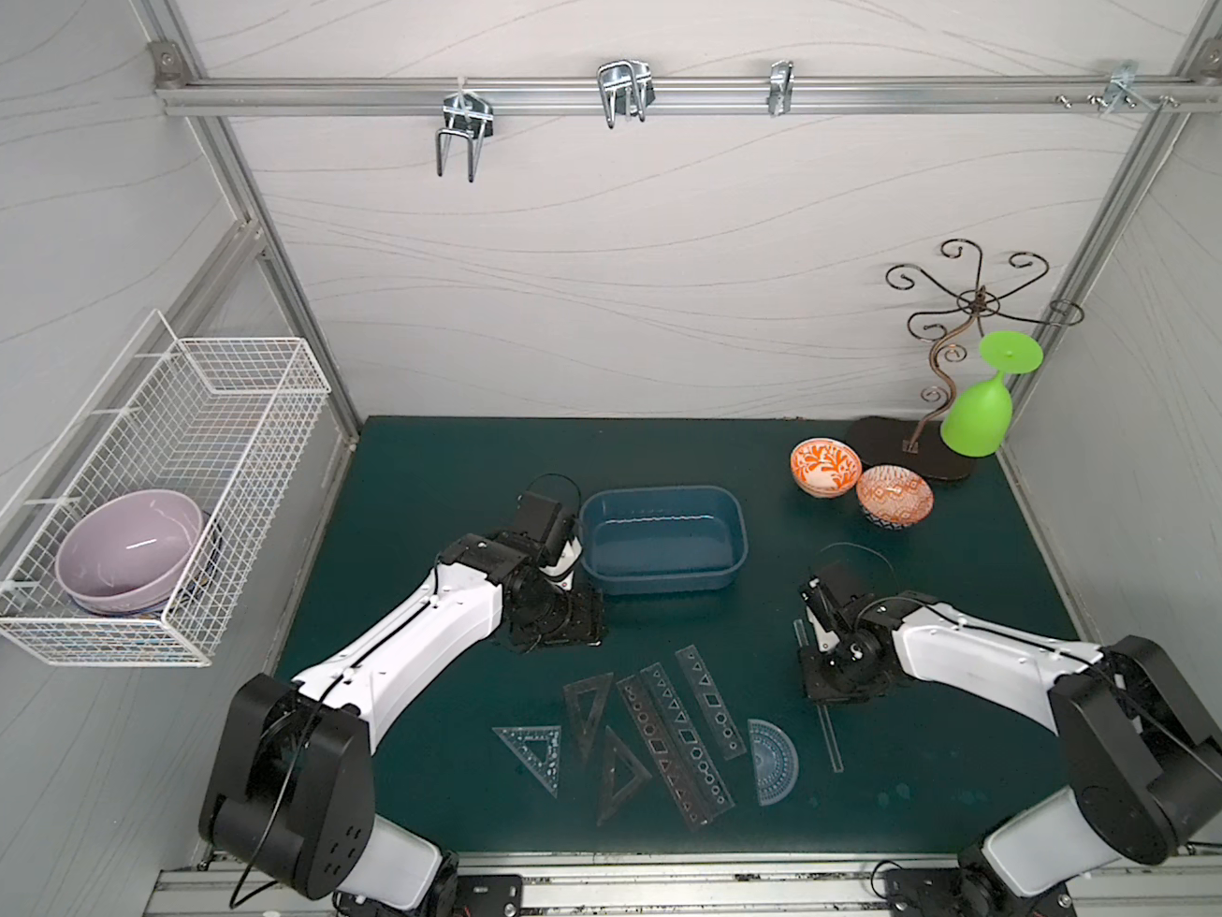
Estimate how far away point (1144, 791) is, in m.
0.448
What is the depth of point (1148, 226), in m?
0.919
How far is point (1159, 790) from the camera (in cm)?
45.1
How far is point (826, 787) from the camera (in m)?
0.842
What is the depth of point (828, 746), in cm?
86.9
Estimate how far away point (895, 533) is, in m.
1.076
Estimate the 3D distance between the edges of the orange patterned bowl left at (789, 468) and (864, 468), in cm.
12.0
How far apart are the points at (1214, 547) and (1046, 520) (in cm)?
36.1
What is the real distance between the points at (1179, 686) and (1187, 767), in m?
0.054
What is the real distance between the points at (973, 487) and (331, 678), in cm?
103.3
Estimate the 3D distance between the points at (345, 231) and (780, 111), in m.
0.620
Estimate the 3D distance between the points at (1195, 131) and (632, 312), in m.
0.765
